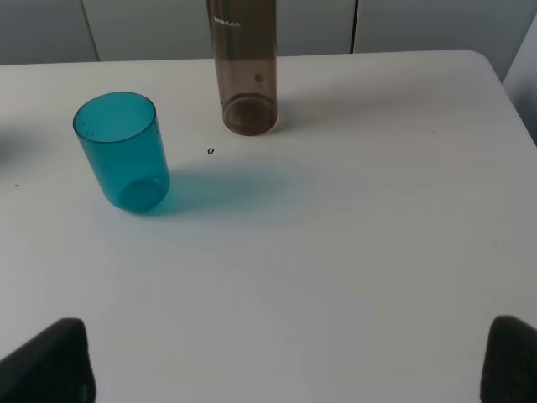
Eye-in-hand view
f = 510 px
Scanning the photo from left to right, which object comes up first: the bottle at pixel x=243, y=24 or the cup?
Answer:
the cup
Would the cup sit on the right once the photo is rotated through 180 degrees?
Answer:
yes
